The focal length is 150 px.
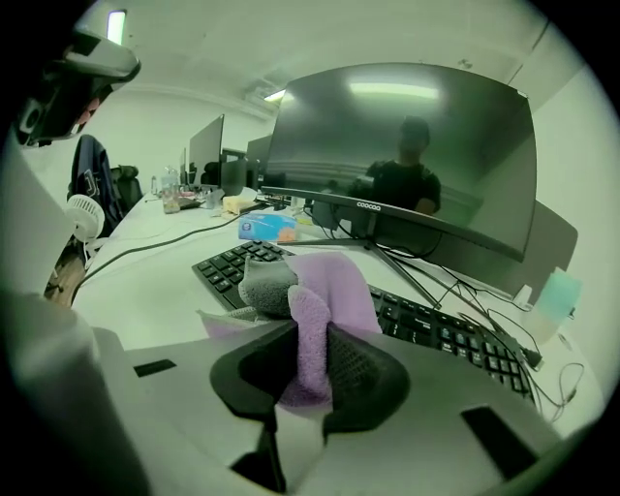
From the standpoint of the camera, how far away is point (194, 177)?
82.4cm

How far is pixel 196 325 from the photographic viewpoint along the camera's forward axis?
4.55 inches

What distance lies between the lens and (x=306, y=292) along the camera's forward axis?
0.330 ft

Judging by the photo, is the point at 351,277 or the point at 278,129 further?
the point at 278,129

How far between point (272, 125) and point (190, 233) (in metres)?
5.051

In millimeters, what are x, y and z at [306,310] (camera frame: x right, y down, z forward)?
(-5, 41, 97)

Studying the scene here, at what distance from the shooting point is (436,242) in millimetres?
302

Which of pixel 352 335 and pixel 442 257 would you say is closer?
pixel 352 335

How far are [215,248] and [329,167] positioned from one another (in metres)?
0.294

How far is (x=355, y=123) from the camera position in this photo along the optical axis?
241mm

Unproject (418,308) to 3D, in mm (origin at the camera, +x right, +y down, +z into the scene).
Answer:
(115, 64, 138)

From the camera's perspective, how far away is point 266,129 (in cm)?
371.4

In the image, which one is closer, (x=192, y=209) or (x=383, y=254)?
(x=383, y=254)

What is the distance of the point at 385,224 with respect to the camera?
1.203ft

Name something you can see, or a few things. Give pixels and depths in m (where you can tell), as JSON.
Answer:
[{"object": "black keyboard", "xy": [435, 334], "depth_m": 0.108}, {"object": "pale bottle", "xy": [549, 295]}, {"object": "blue packet", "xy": [264, 228], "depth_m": 0.335}]

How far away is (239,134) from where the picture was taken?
3.375 metres

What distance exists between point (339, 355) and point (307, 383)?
0.040 metres

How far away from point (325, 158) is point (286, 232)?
18.8 centimetres
